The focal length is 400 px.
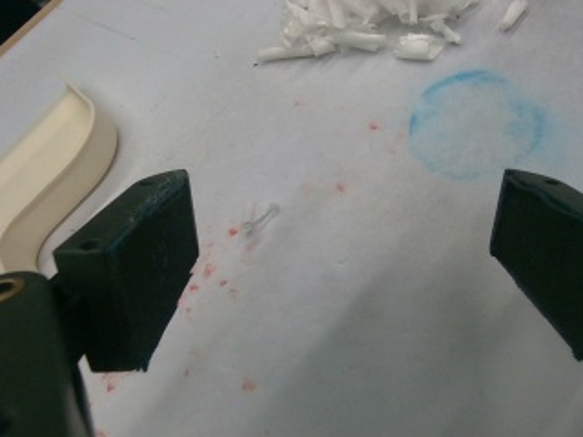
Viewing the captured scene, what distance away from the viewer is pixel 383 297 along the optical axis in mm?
122

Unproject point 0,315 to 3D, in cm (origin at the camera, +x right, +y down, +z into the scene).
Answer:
(-4.4, 1.5, 6.4)

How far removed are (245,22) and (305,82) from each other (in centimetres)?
7.5

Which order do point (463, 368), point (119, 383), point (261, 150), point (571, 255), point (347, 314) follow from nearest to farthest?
1. point (571, 255)
2. point (463, 368)
3. point (347, 314)
4. point (119, 383)
5. point (261, 150)

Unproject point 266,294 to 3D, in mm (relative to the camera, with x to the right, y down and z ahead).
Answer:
(-8, 27, 140)

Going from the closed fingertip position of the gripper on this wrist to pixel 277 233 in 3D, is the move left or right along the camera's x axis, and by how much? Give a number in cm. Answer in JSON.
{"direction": "left", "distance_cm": 1.9}

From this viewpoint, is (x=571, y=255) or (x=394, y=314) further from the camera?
(x=394, y=314)

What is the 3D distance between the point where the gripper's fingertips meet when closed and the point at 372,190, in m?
0.039

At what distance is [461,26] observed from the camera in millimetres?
161

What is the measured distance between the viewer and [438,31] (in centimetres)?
16.5

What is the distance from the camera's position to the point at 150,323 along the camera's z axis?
8.4 cm

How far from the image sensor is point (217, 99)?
0.206 meters

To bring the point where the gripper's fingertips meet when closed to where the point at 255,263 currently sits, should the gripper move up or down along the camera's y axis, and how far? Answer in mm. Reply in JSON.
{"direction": "down", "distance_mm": 21}

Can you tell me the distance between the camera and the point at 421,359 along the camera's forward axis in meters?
0.109

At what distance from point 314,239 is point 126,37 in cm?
22.9

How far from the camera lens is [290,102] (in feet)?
0.596

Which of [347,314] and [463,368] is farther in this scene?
[347,314]

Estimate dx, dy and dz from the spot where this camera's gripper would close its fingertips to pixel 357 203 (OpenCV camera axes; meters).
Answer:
(0.010, -0.001, 0.035)

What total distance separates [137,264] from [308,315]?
6.6 centimetres

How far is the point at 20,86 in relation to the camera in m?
0.314

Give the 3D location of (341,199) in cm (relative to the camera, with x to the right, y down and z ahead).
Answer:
(1.9, -0.7, 14.6)

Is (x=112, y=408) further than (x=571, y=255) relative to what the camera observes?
Yes

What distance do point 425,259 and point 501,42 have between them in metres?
0.096

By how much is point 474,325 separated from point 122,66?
0.258 meters

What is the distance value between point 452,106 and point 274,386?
0.385 feet

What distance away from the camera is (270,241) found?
0.150m

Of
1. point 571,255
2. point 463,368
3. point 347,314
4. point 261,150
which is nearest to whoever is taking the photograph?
point 571,255
